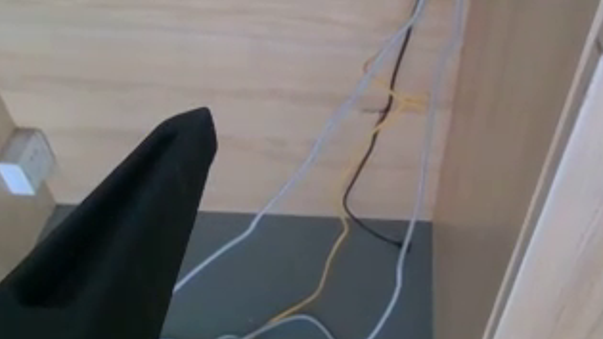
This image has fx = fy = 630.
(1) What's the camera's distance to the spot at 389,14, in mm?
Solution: 928 mm
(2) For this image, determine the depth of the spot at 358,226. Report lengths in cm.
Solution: 125.8 cm
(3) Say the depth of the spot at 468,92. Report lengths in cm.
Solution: 83.2 cm
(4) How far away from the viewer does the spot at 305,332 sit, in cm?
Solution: 114.6 cm
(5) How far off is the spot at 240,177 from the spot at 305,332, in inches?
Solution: 12.1 in
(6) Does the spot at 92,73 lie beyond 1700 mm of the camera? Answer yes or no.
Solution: no
